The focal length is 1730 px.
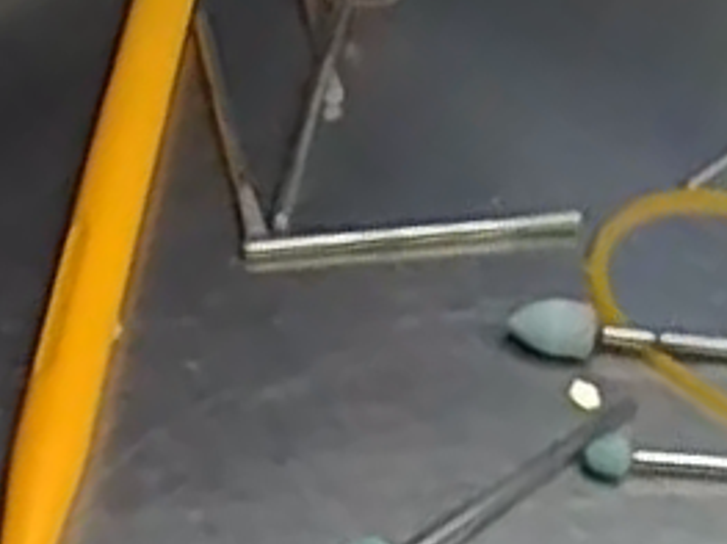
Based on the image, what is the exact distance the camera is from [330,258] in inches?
8.98

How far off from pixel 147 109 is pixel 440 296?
0.047m

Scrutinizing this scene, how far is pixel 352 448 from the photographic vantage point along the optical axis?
0.211m

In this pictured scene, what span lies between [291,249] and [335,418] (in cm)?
2.5

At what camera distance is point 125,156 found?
0.747 feet

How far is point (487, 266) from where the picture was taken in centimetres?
22.8

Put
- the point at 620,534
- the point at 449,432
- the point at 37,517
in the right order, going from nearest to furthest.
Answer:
the point at 37,517, the point at 449,432, the point at 620,534

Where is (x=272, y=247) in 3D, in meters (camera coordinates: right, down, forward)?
(-0.012, -0.003, 0.227)

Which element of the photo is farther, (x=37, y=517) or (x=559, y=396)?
(x=559, y=396)

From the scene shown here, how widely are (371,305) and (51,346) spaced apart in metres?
0.043

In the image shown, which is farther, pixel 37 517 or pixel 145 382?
pixel 145 382

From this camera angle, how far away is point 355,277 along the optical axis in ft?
0.747

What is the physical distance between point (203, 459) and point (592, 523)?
12.8cm

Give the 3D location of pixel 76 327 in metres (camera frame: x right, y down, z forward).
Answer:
(-0.035, 0.007, 0.209)

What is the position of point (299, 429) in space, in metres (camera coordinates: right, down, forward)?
(-0.008, 0.019, 0.213)

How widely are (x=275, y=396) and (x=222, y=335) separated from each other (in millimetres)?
11

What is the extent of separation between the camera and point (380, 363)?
0.719ft

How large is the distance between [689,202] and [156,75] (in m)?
0.074

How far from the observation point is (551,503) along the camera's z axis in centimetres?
31.8

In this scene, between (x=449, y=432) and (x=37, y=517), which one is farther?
(x=449, y=432)

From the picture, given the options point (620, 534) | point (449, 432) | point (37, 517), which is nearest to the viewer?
point (37, 517)

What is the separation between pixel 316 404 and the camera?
0.706 ft

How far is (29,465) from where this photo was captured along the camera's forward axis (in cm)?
19.6
